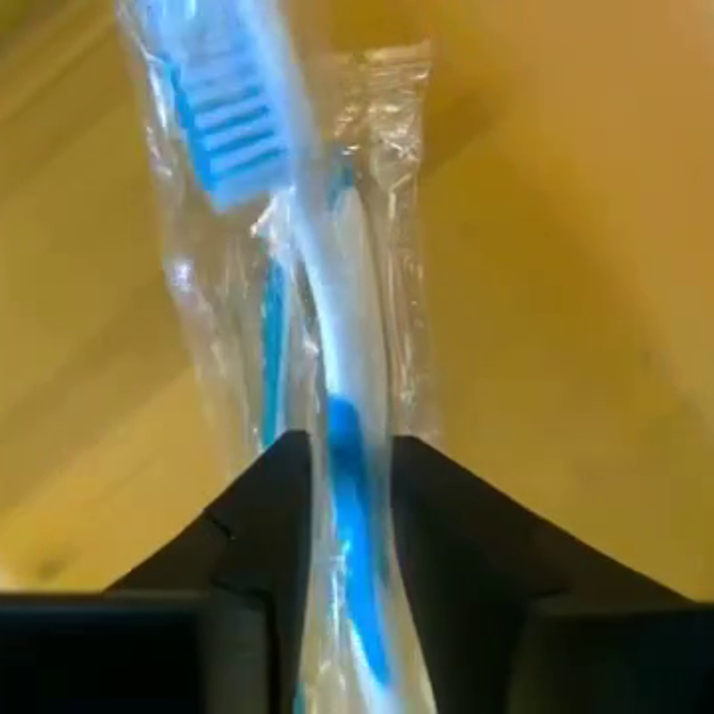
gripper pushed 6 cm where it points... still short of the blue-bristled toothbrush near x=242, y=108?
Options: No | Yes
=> No
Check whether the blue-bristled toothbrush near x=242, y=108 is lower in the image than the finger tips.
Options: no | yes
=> no
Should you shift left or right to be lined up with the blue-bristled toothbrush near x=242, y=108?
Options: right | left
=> left
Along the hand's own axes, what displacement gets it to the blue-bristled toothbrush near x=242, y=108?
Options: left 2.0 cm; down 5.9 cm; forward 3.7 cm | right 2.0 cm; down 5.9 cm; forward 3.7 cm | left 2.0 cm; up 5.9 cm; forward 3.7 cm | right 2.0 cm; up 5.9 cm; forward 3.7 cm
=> left 2.0 cm; up 5.9 cm; forward 3.7 cm
